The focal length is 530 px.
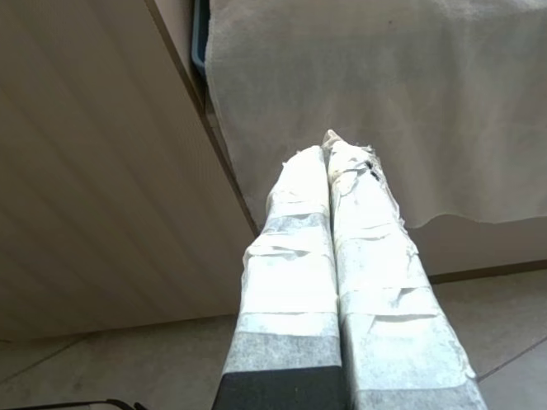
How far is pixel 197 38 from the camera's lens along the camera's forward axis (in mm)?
381

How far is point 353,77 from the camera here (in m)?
0.380

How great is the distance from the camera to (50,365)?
772mm

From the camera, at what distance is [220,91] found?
1.270ft

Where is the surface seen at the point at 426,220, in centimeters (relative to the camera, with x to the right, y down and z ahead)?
(15.4, 1.5, 53.0)

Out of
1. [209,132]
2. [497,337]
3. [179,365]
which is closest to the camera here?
[209,132]

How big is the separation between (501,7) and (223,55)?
0.626 feet

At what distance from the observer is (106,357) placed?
760mm

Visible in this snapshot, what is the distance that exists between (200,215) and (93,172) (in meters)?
0.108

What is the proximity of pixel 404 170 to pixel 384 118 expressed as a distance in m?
0.068

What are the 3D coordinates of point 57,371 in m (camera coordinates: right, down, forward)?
(-0.310, 0.238, 0.766)

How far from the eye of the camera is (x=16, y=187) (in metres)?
0.448

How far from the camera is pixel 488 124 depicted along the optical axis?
16.40 inches

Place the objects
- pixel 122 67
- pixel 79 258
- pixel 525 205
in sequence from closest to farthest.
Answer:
pixel 122 67, pixel 525 205, pixel 79 258

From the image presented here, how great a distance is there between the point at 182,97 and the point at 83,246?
24.0cm

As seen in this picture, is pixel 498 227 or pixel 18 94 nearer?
pixel 18 94

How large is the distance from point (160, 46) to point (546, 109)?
297mm

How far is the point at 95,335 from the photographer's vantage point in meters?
0.783

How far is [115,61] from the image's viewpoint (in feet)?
1.108

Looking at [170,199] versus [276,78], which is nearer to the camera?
[276,78]

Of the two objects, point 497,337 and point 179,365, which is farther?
point 179,365

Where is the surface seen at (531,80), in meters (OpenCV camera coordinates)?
(0.191, -0.092, 0.382)

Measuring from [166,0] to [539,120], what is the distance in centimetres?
30.0
